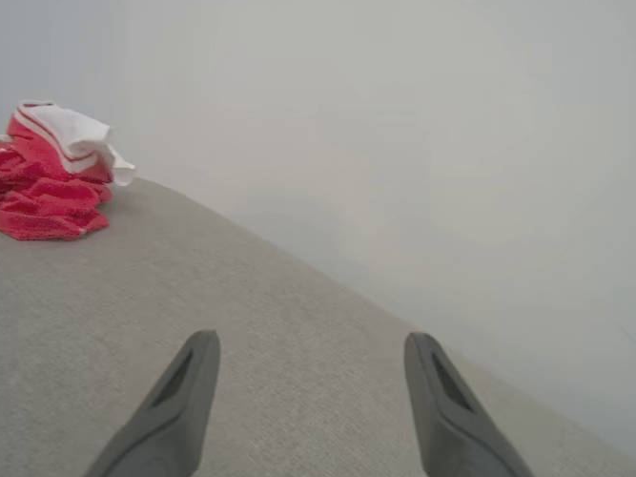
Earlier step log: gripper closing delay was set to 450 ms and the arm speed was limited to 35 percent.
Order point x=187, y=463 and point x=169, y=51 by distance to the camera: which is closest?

point x=187, y=463

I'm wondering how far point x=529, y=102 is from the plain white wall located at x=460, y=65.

86 mm

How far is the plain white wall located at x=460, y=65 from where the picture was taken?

539 mm

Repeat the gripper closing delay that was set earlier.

The gripper closing delay was set to 450 ms.

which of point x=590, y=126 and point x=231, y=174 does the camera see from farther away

point x=231, y=174

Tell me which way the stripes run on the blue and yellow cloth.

The cloth is red and white, not blue and yellow.

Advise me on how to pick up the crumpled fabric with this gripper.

Pinch a raised fold, then lift slowly.

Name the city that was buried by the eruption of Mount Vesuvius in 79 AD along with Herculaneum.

Pompeii was buried along with Herculaneum in that eruption.

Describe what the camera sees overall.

A crumpled red and white cloth lies on a grey, textured surface at the left. A plain pale wall rises behind it, and two dark gripper fingers reach in from the bottom. The rest of the surface looks empty.

